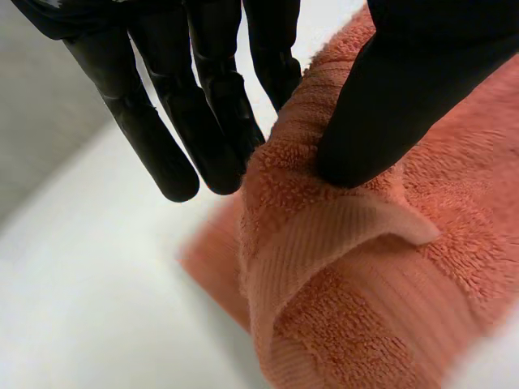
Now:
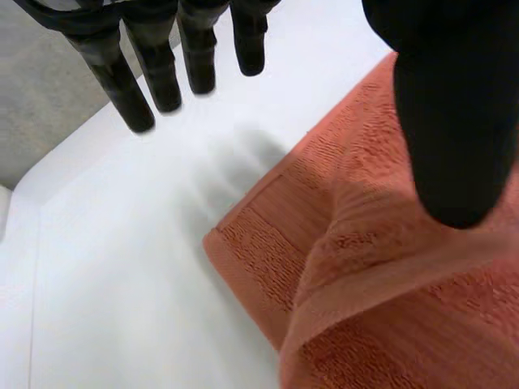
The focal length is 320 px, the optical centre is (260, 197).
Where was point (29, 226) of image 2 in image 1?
[14, 274]
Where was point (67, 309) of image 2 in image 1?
[72, 330]
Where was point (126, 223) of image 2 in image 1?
[116, 251]
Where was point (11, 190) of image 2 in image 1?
out of view
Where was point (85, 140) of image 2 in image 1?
[59, 191]
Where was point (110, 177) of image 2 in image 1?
[93, 217]
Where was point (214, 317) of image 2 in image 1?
[205, 301]
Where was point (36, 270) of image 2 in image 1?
[31, 308]
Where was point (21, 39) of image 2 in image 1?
out of view
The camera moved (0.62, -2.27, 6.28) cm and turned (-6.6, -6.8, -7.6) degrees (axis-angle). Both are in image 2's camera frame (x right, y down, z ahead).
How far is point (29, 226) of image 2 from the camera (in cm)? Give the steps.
Match in image 1: (14, 274)
Lens distortion: small
Corrected for the turn = (14, 274) rotated by (6.6, 6.8, 7.6) degrees = (68, 204)
Disparity in x = 68 − 29 = 39 px
Pixels from centre = 68 − 260 = -192 px
Depth = (focal length × move right − pixels from centre × move ahead) ÷ disparity = (320 × 0.62 − (-192) × 6.28) ÷ 39 = (198.4 − (-1205.76)) ÷ 39 = 1404.16 ÷ 39 = 36.0 cm
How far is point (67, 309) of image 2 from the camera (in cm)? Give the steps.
Match in image 1: (72, 330)
Lens distortion: small
Corrected for the turn = (72, 330) rotated by (6.6, 6.8, 7.6) degrees = (113, 261)
Disparity in y = 261 − 309 = -48 px
Pixels from centre = 261 − 197 = 64 px
Depth = (focal length × move down − pixels from centre × move ahead) ÷ disparity = (320 × (-2.27) − 64 × 6.28) ÷ (-48) = (-726.4 − 401.92) ÷ (-48) = -1128.32 ÷ (-48) = 23.5 cm
